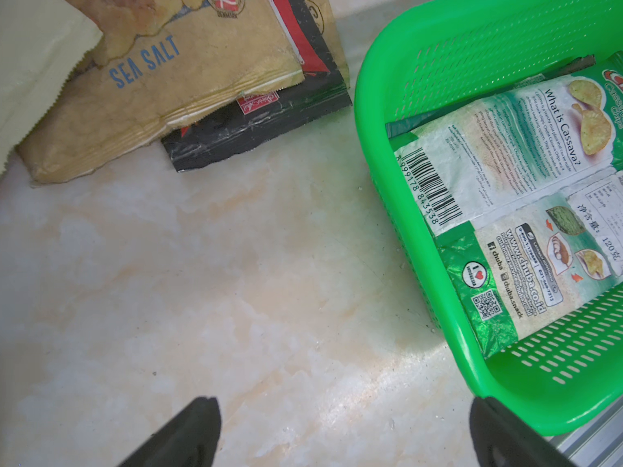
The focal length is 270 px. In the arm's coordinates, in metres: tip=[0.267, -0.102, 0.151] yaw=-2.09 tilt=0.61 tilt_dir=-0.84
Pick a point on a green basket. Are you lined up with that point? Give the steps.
Green basket: at (467, 43)
Where the gripper would land if lowered straight down: (301, 330)
Offset right in the image: about 0.104 m
Offset up in the image: about 0.192 m
Image right, in the arm's axes = (cos(yaw), sin(yaw)) = (cos(-2.09), sin(-2.09)) = (-0.496, -0.868)
Image up, in the arm's axes = (-sin(yaw), cos(yaw)) = (0.868, -0.496)
Move = offset right * image right + offset up * image up = 0.104 * (-0.496, -0.868) + 0.192 * (0.868, -0.496) = (0.115, -0.186) m
Goal = tip + move = (0.267, -0.102) + (0.115, -0.186) = (0.382, -0.288) m
Length of the move = sqrt(0.115^2 + (-0.186)^2) = 0.219 m
Lined up (within 0.02 m)? 0.219 >= 0.02, so no
